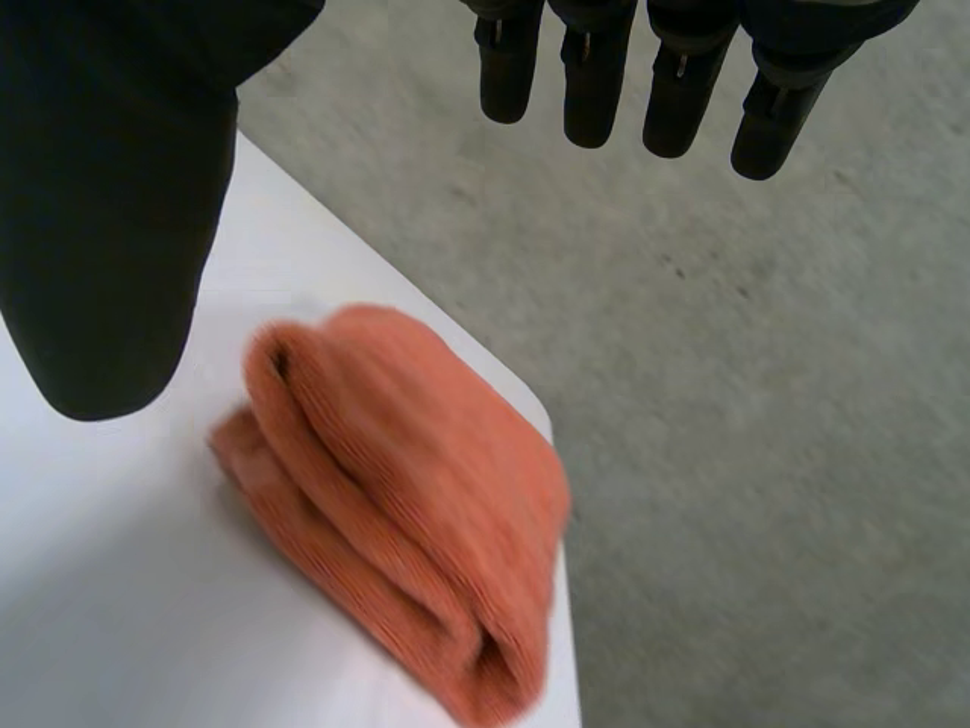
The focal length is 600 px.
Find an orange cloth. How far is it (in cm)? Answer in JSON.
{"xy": [408, 517], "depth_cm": 24.1}
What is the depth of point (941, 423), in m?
0.691
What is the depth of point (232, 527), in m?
0.253
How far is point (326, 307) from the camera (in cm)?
46.4
